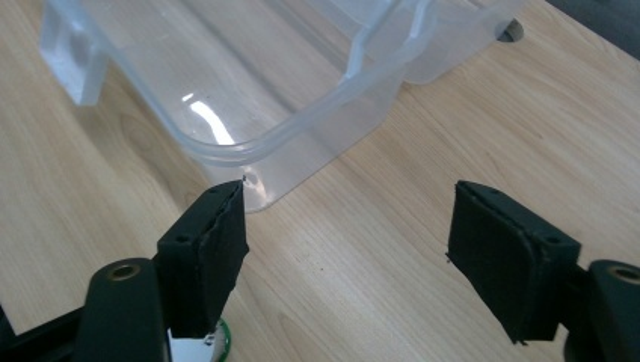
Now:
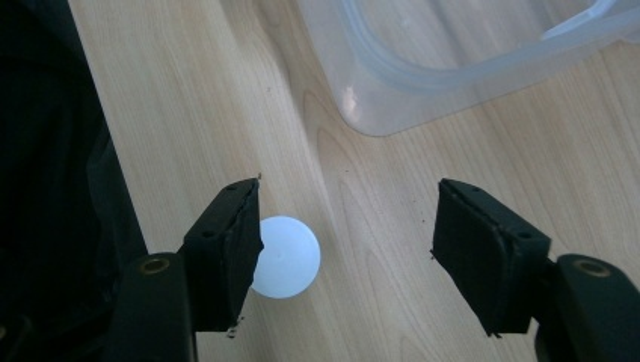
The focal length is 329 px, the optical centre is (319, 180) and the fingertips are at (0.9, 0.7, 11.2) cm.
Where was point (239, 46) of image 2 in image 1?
[118, 174]
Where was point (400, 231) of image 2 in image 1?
[304, 286]
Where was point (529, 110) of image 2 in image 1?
[376, 150]
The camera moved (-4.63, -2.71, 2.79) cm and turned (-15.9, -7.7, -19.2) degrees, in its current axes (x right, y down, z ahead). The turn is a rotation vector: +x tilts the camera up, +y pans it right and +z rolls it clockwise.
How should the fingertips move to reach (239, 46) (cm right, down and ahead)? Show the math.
In image 1: (118, 174)
Lens distortion: small
Without the rotation = (118, 174) rotated by (15.9, 7.7, 19.2) degrees = (190, 25)
Shift in x = 190 − 239 = -49 px
Pixels from centre = 190 − 319 = -129 px
Depth = (focal length × move right − pixels from centre × move ahead) / shift = (329 × (-4.63) − (-129) × 2.79) / (-49) = (-1523.27 − (-359.91)) / (-49) = -1163.36 / (-49) = 23.7 cm
Right of the camera ≈ -5.8 cm
Down from the camera ≈ -9.8 cm
Offset = (right, down, depth) − fingertips = (-5.8, -9.8, 23.7) − (0.9, 0.7, 11.2) = (-6.7, -10.5, 12.5) cm
Between the fingers? no
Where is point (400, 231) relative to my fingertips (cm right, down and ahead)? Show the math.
In image 1: (304, 286)
Lens distortion: small
Without the rotation = (304, 286) rotated by (15.9, 7.7, 19.2) degrees = (330, 190)
Shift in x = 330 − 400 = -70 px
Pixels from centre = 330 − 319 = 11 px
Depth = (focal length × move right − pixels from centre × move ahead) / shift = (329 × (-4.63) − 11 × 2.79) / (-70) = (-1523.27 − 30.69) / (-70) = -1553.96 / (-70) = 22.2 cm
Right of the camera = (x − centre x) × depth / focal length = (400 − 319) × 22.2 / 329 = 5.5 cm
Down from the camera = (y − centre y) × depth / focal length = (231 − 180) × 22.2 / 329 = 3.4 cm
Offset = (right, down, depth) − fingertips = (5.5, 3.4, 22.2) − (0.9, 0.7, 11.2) = (4.6, 2.7, 11.0) cm
Between the fingers? no
